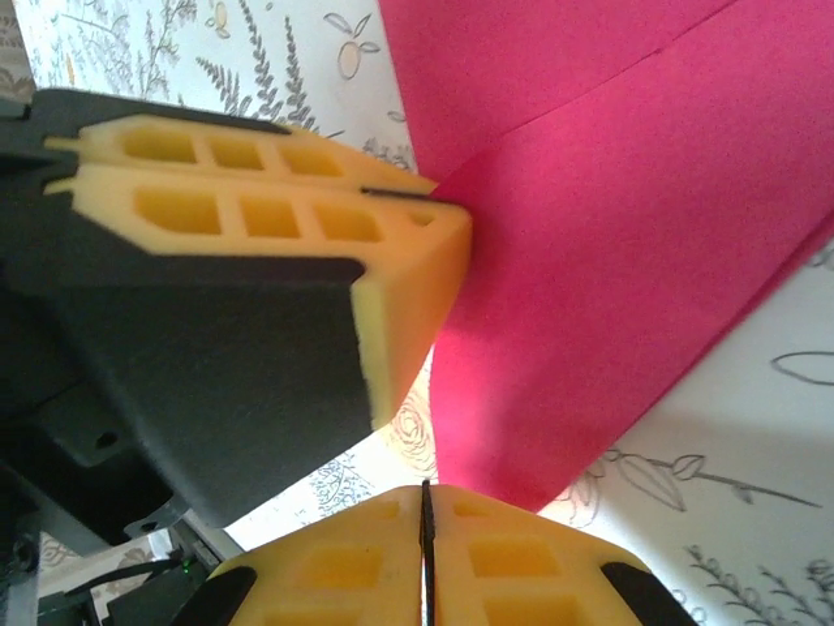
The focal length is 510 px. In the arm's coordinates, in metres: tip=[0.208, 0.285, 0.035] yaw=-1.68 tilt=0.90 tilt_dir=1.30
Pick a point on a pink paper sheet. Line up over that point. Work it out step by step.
Pink paper sheet: pixel (644, 211)
Going straight down, the gripper lands at: (501, 464)
Error right in the picture ≈ 0.023 m
Error up in the picture ≈ 0.053 m
Picture right, in the arm's axes = (cos(yaw), sin(yaw)) = (cos(-1.68), sin(-1.68)) = (-0.109, -0.994)
Picture up, in the arm's axes = (-sin(yaw), cos(yaw)) = (0.994, -0.109)
Move = error right × picture right + error up × picture up = 0.023 × (-0.109, -0.994) + 0.053 × (0.994, -0.109) = (0.050, -0.029) m
Target = tip + move = (0.208, 0.285) + (0.050, -0.029) = (0.258, 0.256) m
Distance to move = √(0.050² + (-0.029)²) = 0.058 m
Lined up already (within 0.02 m)? 0.058 ≥ 0.02, so no
